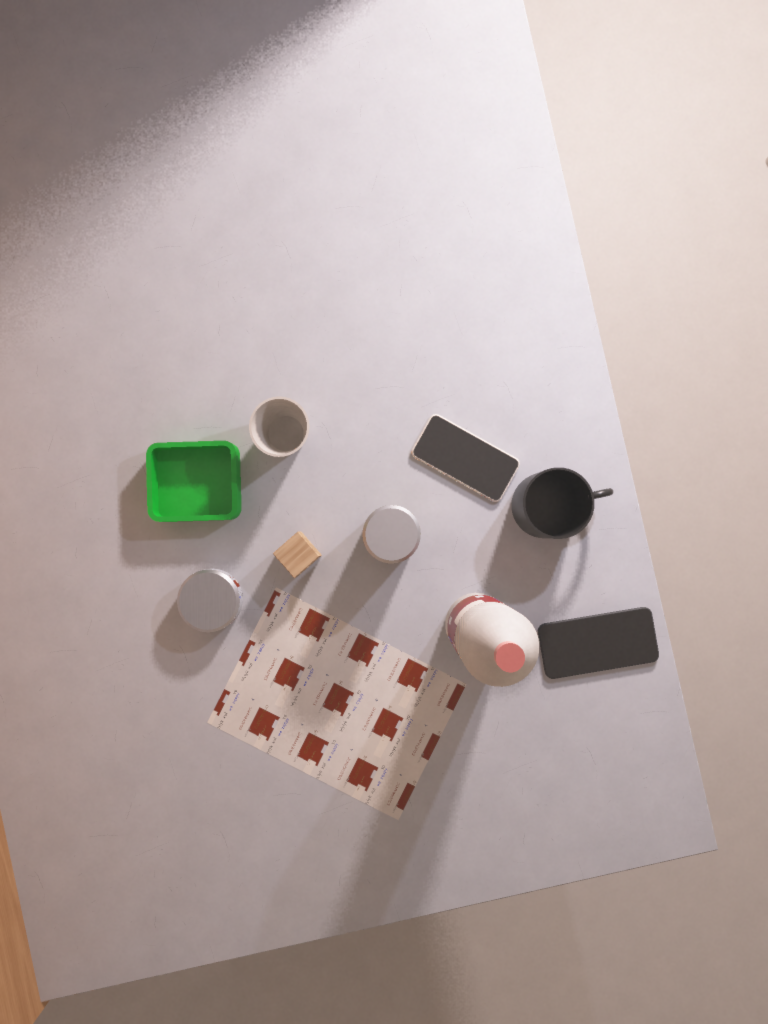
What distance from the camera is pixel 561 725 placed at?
3.844ft

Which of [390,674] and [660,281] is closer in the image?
[390,674]

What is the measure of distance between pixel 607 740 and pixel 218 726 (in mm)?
539

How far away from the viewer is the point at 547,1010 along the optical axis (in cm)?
179.2

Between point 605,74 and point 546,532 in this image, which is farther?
point 605,74

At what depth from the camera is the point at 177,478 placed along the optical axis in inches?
46.30

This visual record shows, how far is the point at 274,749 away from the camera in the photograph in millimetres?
1170

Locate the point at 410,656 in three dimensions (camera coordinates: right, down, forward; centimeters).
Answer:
(3.7, 20.1, 117.3)

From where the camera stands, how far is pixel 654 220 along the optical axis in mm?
1831

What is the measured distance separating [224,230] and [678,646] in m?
1.259

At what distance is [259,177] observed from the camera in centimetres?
118.9

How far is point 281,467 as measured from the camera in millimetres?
1180

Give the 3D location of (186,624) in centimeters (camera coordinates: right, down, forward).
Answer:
(-27.4, 15.6, 117.4)

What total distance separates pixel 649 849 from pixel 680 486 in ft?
2.874

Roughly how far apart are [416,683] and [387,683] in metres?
0.040

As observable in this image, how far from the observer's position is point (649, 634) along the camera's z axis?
116.6cm
